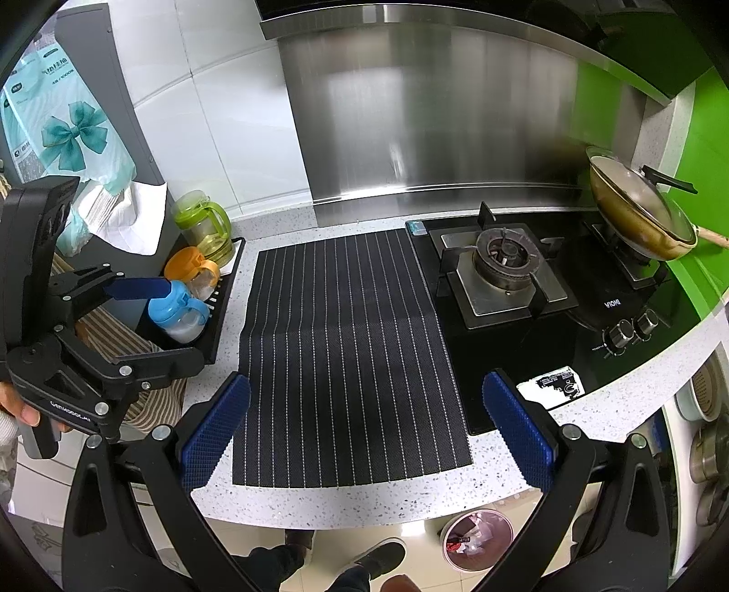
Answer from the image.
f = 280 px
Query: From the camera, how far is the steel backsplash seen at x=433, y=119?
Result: 42.5 centimetres
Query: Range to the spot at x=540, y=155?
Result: 47.5 centimetres
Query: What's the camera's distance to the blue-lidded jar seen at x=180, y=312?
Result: 37.2 centimetres
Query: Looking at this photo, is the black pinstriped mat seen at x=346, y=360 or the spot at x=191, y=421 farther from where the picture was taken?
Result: the black pinstriped mat seen at x=346, y=360
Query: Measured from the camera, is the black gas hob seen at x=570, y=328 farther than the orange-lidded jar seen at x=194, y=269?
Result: no
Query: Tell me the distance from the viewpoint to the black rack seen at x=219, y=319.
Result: 44.6 centimetres
